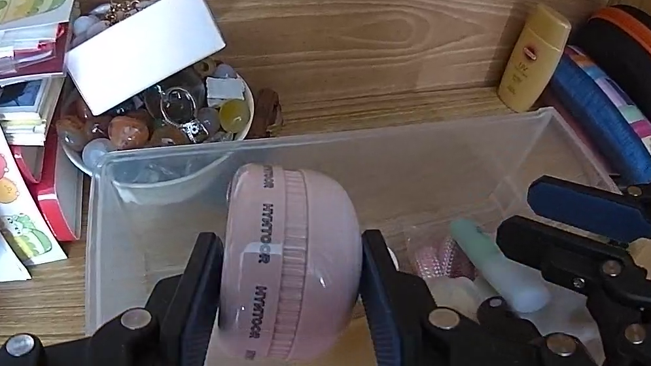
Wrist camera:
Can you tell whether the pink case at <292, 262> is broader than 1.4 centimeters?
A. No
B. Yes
B. Yes
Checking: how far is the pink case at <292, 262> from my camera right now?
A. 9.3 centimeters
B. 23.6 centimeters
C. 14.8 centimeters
A. 9.3 centimeters
